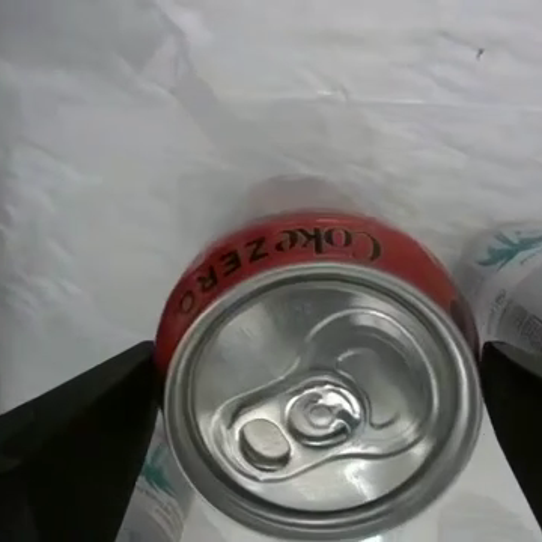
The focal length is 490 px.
Distance between end-effector fingertips and the red can at 316,398?
a: 0.7 inches
b: 1.1 inches
c: 1.7 inches
d: 2.8 inches
a
